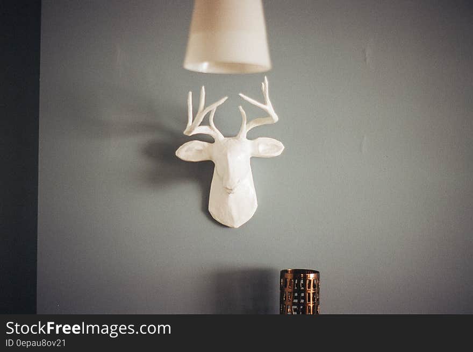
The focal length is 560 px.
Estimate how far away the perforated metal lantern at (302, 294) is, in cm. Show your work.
Edge pixels: (299, 268), (299, 314)
Real span ≈ 21.9 cm
Apparent span = 314 − 268 = 46 px
Distance = focal length × real span / apparent span = 560 × 21.9 / 46 = 266.6 cm
